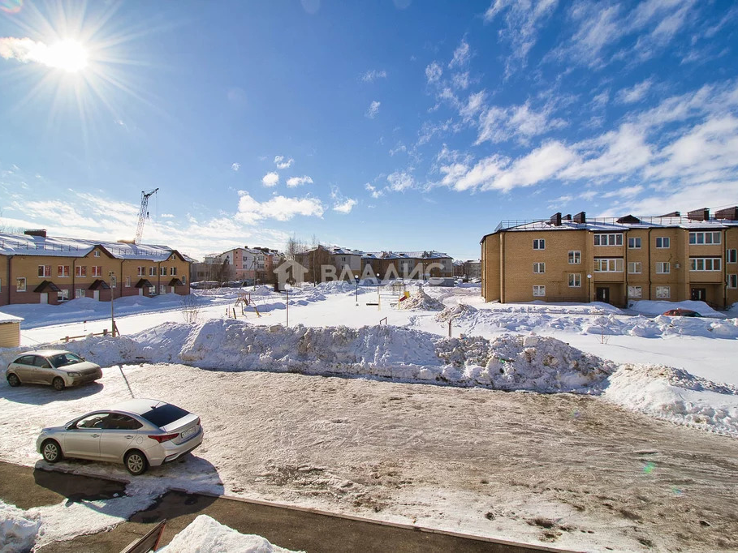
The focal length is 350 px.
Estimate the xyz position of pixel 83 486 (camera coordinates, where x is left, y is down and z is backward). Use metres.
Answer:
(5.63, 4.15, -6.75)

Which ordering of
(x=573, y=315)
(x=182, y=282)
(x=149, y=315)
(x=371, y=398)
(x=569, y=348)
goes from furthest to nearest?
(x=182, y=282) > (x=149, y=315) > (x=573, y=315) > (x=569, y=348) > (x=371, y=398)

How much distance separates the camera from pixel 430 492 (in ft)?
21.7

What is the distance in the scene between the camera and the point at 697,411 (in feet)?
32.7

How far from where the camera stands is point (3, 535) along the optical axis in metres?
4.70

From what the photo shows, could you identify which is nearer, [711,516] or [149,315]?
[711,516]

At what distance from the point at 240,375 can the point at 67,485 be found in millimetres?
7421

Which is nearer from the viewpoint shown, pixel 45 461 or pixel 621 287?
pixel 45 461

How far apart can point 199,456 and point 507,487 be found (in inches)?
263

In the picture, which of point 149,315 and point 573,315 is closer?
point 573,315

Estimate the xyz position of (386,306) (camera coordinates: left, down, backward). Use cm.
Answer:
(-183, 335, -3916)

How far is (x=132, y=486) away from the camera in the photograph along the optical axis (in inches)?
265

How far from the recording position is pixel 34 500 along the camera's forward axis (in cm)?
628

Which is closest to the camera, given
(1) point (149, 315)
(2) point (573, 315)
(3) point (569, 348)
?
(3) point (569, 348)

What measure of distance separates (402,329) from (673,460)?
32.0ft

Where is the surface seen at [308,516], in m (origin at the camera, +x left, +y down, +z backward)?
(1.03, 4.05, -5.87)

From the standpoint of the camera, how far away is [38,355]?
1280 cm

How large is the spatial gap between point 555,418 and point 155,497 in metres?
9.88

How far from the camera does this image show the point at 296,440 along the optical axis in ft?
28.3

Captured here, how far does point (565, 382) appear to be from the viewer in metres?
12.7

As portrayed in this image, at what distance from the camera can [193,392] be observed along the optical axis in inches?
480

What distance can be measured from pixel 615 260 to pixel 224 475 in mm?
41674

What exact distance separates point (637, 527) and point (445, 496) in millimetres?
3003
